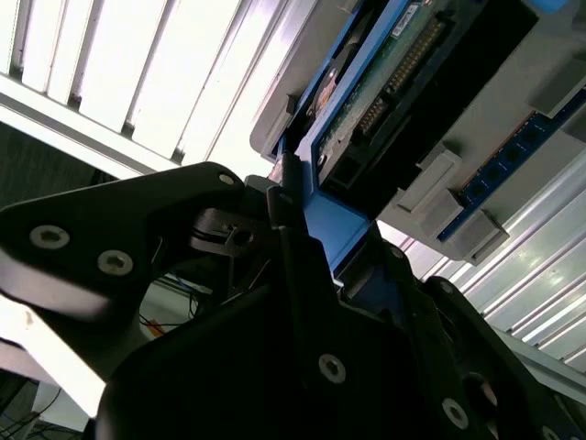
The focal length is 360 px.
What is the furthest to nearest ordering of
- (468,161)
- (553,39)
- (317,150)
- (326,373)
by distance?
(468,161)
(553,39)
(317,150)
(326,373)

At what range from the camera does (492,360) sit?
0.313ft

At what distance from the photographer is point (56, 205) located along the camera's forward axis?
0.246 feet

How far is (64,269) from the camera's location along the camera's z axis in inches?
2.47

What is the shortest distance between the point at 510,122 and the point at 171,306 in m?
1.24

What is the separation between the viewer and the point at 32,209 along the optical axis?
0.07 metres

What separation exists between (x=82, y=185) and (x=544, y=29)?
124.0 cm

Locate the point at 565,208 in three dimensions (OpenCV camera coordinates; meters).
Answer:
(0.216, -0.009, 0.285)

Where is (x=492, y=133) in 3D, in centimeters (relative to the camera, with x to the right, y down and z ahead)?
(13.6, -5.9, 24.6)

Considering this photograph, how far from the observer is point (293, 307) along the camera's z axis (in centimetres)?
7.2

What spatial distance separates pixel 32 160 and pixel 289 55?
1.19 metres

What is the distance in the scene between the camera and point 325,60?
0.721 ft

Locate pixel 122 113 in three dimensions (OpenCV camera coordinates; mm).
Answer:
(-121, -76, 254)

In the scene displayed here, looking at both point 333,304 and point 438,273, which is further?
point 438,273

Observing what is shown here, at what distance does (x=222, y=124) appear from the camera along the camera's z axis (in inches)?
10.12

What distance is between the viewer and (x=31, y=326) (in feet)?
0.22

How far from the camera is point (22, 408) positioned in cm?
172.0

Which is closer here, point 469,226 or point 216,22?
point 216,22

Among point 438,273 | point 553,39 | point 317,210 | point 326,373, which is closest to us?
point 326,373

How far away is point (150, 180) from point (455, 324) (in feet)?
0.31

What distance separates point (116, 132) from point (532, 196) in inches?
12.35

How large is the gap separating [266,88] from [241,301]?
19.7 centimetres

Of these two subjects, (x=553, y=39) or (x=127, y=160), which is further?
(x=127, y=160)
